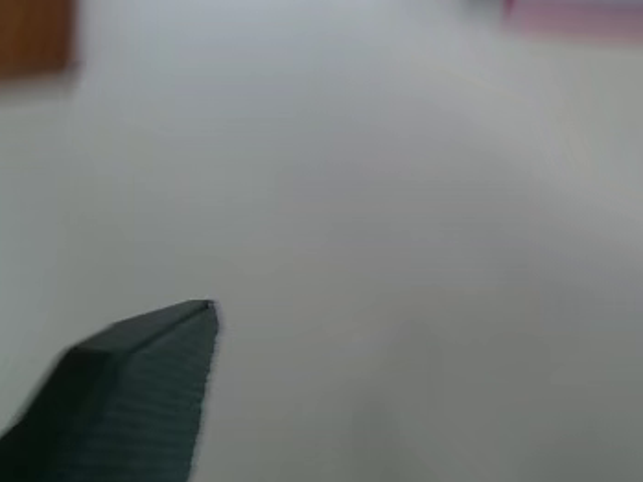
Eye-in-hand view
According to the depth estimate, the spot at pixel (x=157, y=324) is 8.8 centimeters from the camera.
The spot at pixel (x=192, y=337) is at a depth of 9.5 centimeters.
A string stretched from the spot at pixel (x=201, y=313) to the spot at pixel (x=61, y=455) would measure 3.6 centimeters.
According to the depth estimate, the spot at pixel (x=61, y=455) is 6.4 centimeters from the camera.
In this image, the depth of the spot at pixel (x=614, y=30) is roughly 24.7 centimeters.
